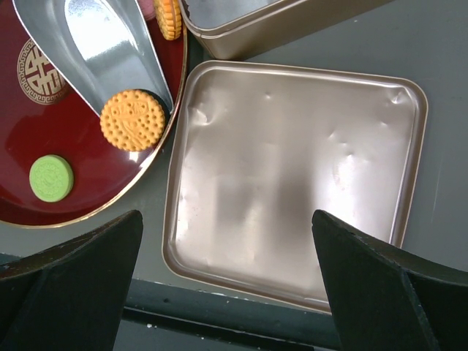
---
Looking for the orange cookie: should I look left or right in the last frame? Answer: left
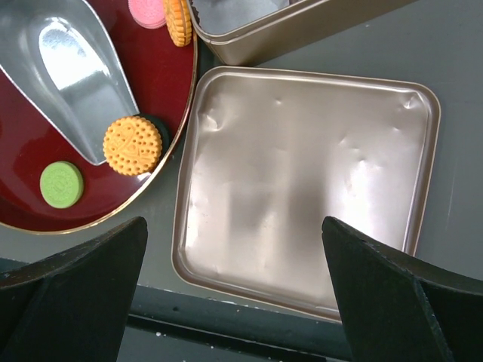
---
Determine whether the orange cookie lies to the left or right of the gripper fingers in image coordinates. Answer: left
